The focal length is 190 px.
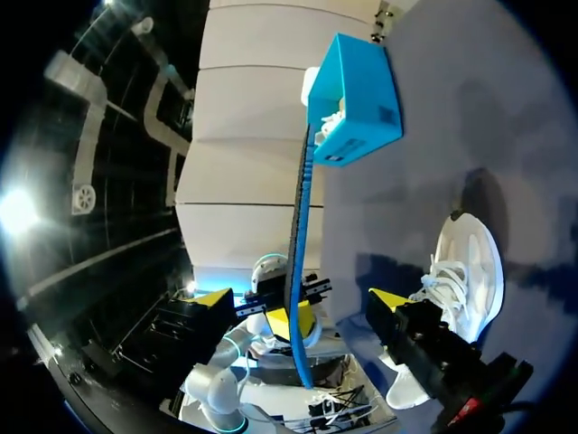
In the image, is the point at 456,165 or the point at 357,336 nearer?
the point at 456,165

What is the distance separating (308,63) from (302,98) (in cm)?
41.4

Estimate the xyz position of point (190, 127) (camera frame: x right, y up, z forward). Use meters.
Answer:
(-4.091, 3.478, 5.490)

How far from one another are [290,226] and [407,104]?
151.1 cm

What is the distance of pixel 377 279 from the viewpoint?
0.442 m

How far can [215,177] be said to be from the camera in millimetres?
1566

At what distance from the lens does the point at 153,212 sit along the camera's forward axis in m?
4.826

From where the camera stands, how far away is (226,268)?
6.366 feet

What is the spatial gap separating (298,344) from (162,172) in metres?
7.025

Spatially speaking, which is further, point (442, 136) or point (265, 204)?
point (265, 204)

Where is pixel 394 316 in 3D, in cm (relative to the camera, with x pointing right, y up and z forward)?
(4.3, -4.3, 7.2)

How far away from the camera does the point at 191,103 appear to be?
4981 mm

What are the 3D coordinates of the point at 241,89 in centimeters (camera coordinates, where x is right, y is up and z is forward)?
(-59.1, 131.9, 147.4)

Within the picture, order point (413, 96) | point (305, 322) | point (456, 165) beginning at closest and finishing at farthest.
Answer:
point (305, 322) → point (456, 165) → point (413, 96)

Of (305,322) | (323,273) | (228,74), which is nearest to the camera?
(305,322)

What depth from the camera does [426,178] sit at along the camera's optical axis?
0.287 m

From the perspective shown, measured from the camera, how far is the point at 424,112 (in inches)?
10.43

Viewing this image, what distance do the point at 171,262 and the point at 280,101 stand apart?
21.153 feet

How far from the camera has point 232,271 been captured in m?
1.953

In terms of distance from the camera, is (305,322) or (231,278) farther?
(231,278)

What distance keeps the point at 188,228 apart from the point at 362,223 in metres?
1.647

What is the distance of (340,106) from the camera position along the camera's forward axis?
25.22 inches

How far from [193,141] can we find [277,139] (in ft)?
2.968
